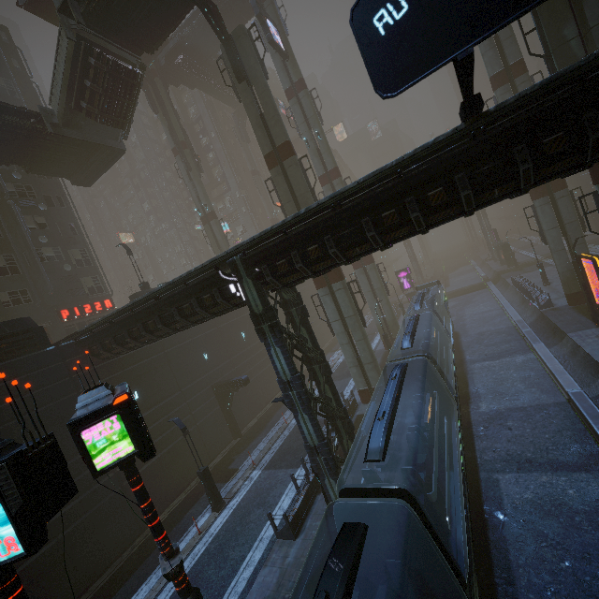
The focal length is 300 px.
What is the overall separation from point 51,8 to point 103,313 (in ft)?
91.2

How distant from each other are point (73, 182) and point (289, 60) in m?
22.9

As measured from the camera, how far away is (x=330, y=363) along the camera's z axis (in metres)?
34.8

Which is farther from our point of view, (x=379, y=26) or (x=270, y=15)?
(x=270, y=15)

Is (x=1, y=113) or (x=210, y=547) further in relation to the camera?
(x=1, y=113)

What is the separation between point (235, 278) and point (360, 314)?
435 inches

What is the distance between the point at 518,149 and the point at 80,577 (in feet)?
81.5

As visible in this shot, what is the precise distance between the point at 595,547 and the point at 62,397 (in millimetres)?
23496

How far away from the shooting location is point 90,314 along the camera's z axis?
2945cm

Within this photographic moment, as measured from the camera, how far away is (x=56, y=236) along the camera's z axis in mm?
27625

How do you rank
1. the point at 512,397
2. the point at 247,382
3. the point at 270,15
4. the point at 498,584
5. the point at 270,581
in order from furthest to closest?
the point at 270,15, the point at 247,382, the point at 512,397, the point at 270,581, the point at 498,584

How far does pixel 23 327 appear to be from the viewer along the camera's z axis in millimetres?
16250

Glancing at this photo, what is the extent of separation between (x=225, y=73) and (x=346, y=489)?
5170cm

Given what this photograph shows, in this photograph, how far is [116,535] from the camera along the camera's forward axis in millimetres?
16500

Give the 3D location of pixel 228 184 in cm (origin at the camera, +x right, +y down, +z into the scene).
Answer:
(-1351, -2192, 5725)

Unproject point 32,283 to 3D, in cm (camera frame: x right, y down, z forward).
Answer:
(-2296, -141, 2573)

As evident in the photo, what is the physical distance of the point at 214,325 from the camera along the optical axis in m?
27.2

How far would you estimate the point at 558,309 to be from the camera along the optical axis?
24.8m

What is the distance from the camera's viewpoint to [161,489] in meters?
19.2

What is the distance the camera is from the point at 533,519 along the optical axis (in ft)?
35.9

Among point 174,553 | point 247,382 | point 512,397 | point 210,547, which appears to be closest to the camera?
point 174,553

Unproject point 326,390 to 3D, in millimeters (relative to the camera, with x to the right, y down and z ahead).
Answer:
(1321, 4520, 14836)

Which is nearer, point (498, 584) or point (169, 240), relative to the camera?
point (498, 584)
